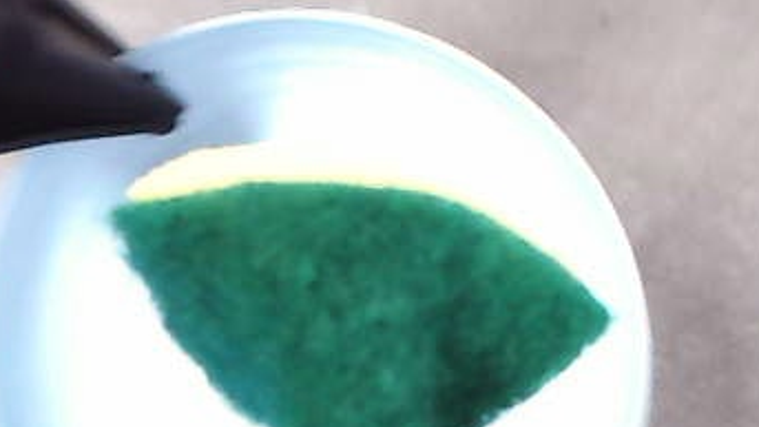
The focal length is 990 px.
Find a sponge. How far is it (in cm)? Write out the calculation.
Position in the image: (372, 319)
Edge pixels: (231, 401), (431, 192)
Size in the image = sqrt((431 - 231)^2 + (401 - 192)^2) = 289 px
Real size: about 3.4 cm
Distance = focal length * real size / size in the image = 990 * 3.4 / 289 = 11.6 cm
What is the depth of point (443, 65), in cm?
34.5
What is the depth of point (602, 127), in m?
0.472
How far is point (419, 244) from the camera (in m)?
0.114
